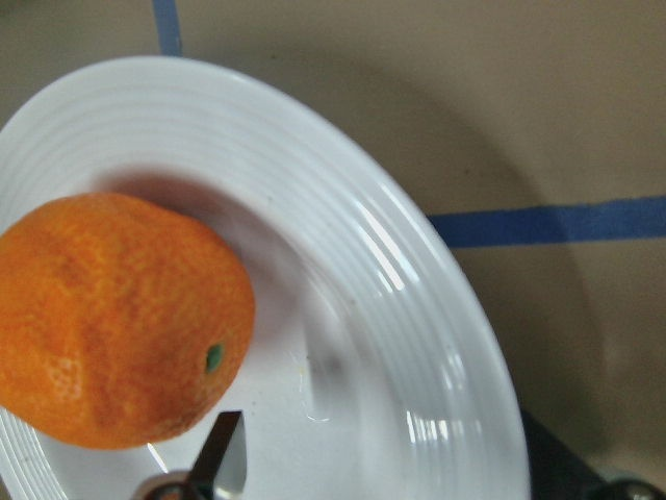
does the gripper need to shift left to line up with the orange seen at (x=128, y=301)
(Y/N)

Y.

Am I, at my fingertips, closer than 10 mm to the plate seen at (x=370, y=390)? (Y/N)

N.

